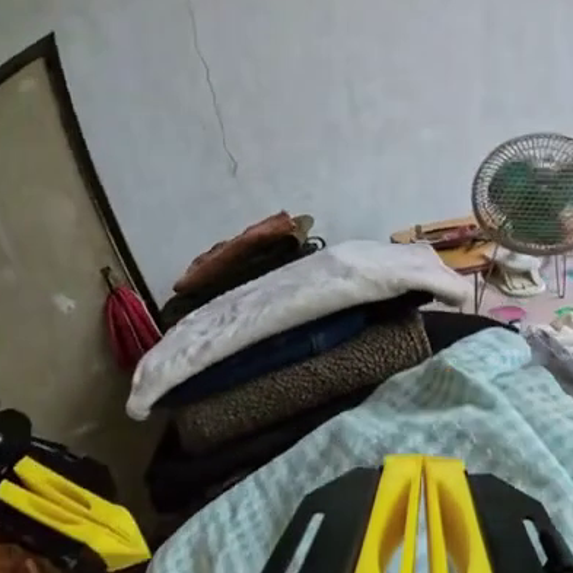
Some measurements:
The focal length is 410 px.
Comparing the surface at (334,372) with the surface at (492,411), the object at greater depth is the surface at (334,372).
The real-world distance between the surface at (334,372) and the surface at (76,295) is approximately 1.25 m.
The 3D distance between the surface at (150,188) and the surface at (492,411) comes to 1.33 m.
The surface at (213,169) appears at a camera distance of 1.37 m.
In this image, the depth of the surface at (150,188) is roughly 1.35 m.
